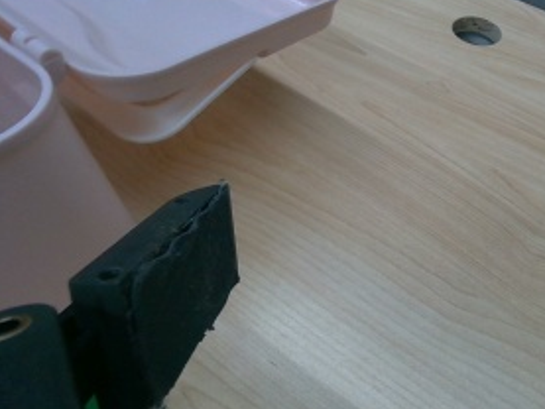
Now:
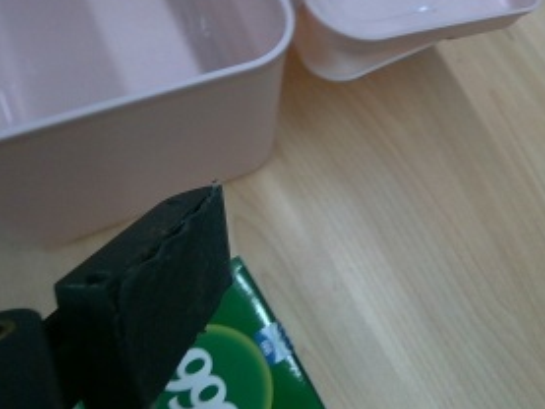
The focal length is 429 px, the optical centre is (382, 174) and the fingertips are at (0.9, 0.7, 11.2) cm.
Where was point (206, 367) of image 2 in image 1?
out of view
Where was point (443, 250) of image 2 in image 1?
[379, 268]
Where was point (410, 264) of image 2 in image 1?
[348, 298]
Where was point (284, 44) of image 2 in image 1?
[46, 96]
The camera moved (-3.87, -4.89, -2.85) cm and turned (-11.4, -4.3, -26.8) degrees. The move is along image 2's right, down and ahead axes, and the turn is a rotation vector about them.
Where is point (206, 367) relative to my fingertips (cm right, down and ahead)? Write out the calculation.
In image 1: out of view, so can't triangulate
Estimated depth ≈ 16.7 cm
Right of the camera = (x - centre x) · depth / focal length = (206 - 382) · 16.7 / 429 = -6.9 cm
Down from the camera = (y - centre y) · depth / focal length = (367 - 174) · 16.7 / 429 = 7.5 cm
Offset = (right, down, depth) - fingertips = (-6.9, 7.5, 16.7) - (0.9, 0.7, 11.2) = (-7.8, 6.8, 5.5) cm
Would the fingertips close on that exact spot? no
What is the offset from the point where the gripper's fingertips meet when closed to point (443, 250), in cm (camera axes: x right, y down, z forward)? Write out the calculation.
In image 1: (379, 268)
Lens distortion: small
Without the rotation = (379, 268) rotated by (11.4, 4.3, 26.8) degrees = (388, 180)
Disparity in y = 180 - 250 = -70 px
Pixels from centre = 180 - 174 = 6 px
Depth = (focal length · move down - pixels from centre · move ahead) / disparity = (429 · (-4.89) - 6 · (-2.85)) / (-70) = (-2097.81 - (-17.1)) / (-70) = -2080.71 / (-70) = 29.7 cm
Right of the camera = (x - centre x) · depth / focal length = (443 - 382) · 29.7 / 429 = 4.2 cm
Down from the camera = (y - centre y) · depth / focal length = (250 - 174) · 29.7 / 429 = 5.3 cm
Offset = (right, down, depth) - fingertips = (4.2, 5.3, 29.7) - (0.9, 0.7, 11.2) = (3.3, 4.6, 18.5) cm
Would the fingertips close on that exact spot? no
